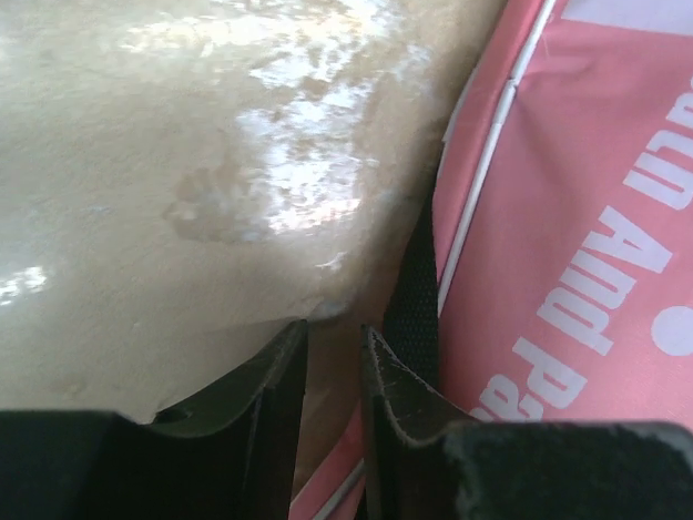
(1) When you look at this picture and think about how far things are from the camera, which would you say is nearer, the spot at x=167, y=53 or the spot at x=110, y=478? Tell me briefly.
Solution: I'd say the spot at x=110, y=478.
(2) When you look at this picture and think about how far things are from the camera, which would you say is nearer, the spot at x=163, y=210 or the spot at x=408, y=398? Tell me briefly.
Solution: I'd say the spot at x=408, y=398.
(3) Is distance camera to the spot at x=559, y=176 smaller than 0.3 m?
Solution: Yes.
(4) Would you say the spot at x=136, y=199 sits under 0.2 m away from the camera?
Solution: Yes.
(5) Report the point-to-point distance between the spot at x=163, y=210 and the spot at x=110, y=478. Tell me briefly.
Solution: About 0.097 m.
(6) From where this photo was taken, how far away is the spot at x=580, y=59? Tell me briefly.
Solution: 0.130 m or so.
